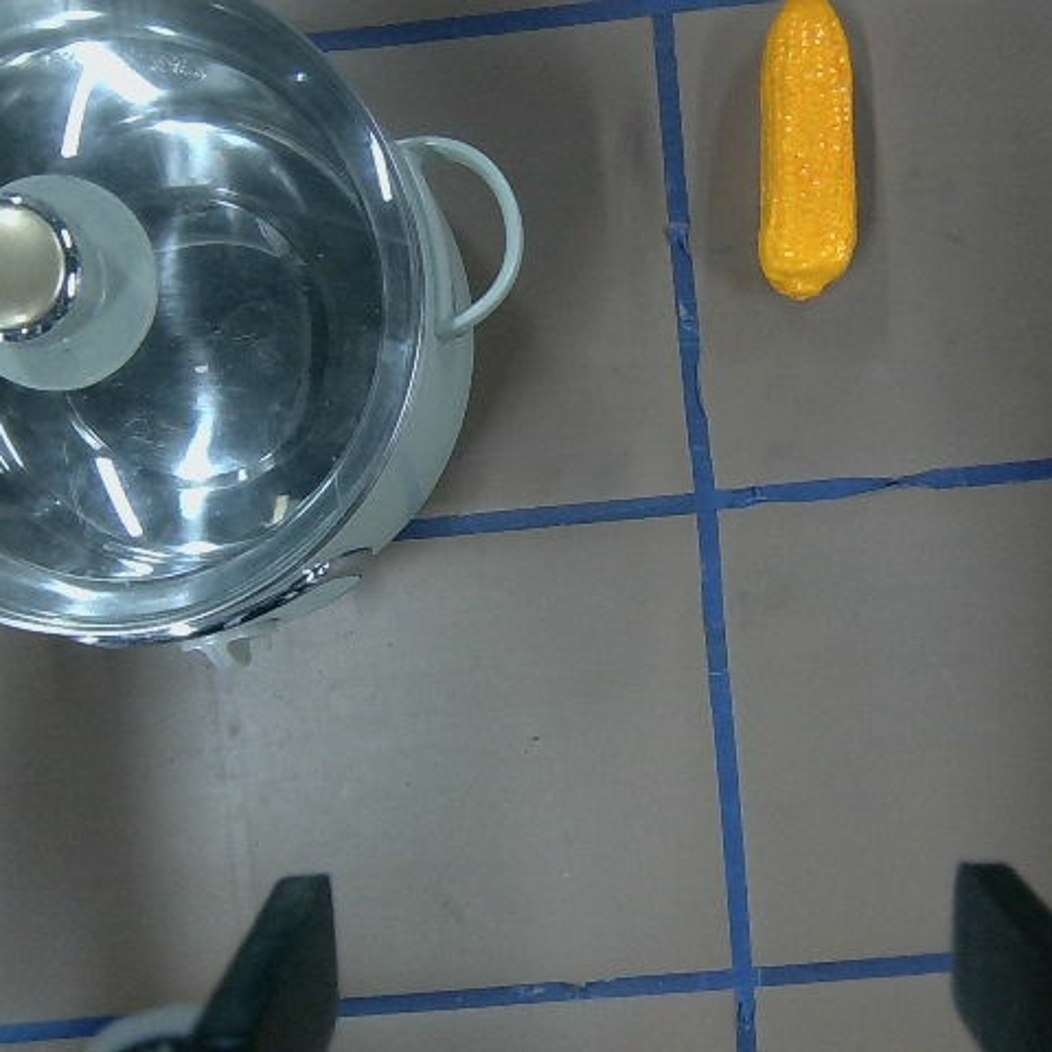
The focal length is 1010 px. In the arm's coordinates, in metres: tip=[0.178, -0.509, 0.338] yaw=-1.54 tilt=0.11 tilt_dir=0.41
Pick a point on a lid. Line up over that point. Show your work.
Lid: at (141, 296)
Spot straight below the gripper: (618, 650)
Gap right in the picture ≈ -0.155 m
Gap up in the picture ≈ 0.139 m
Picture right, in the arm's axes = (cos(yaw), sin(yaw)) = (cos(-1.54), sin(-1.54)) = (0.031, -1.000)
Picture up, in the arm's axes = (-sin(yaw), cos(yaw)) = (1.000, 0.031)
Move = gap right * picture right + gap up * picture up = -0.155 * (0.031, -1.000) + 0.139 * (1.000, 0.031) = (0.134, 0.159) m
New position = tip + move = (0.178, -0.509) + (0.134, 0.159) = (0.312, -0.350) m
Length of the move = sqrt(0.134^2 + 0.159^2) = 0.208 m
Lined up to begin with (within 0.02 m)? 0.208 >= 0.02, so no
